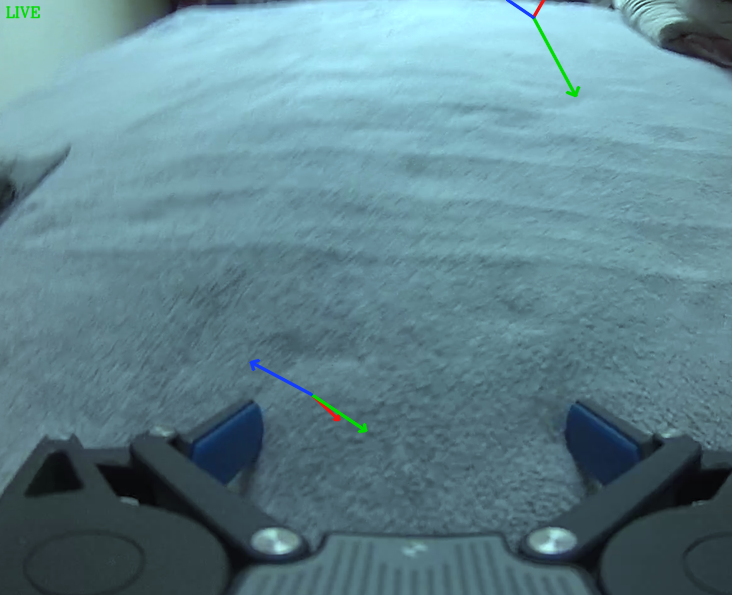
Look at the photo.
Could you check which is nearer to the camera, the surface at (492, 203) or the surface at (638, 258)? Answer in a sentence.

In this photo, of the surface at (492, 203) and the surface at (638, 258), the one closer to the camera is the surface at (638, 258).

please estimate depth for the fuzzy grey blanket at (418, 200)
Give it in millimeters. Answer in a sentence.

The distance from the camera to the fuzzy grey blanket at (418, 200) is 265 millimetres.

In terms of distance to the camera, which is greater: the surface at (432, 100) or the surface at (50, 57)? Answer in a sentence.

Given the surface at (432, 100) and the surface at (50, 57), the farther one from the lens is the surface at (50, 57).

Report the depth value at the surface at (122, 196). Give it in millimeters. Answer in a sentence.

The photo places the surface at (122, 196) at a depth of 316 millimetres.

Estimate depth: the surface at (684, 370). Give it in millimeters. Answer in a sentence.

The photo places the surface at (684, 370) at a depth of 148 millimetres.

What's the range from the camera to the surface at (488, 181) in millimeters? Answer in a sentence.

The surface at (488, 181) is at a depth of 277 millimetres.

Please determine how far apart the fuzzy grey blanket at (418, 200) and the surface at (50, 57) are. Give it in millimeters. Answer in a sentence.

In the real scene, the fuzzy grey blanket at (418, 200) and the surface at (50, 57) are separated by 2013 millimetres, point to point.

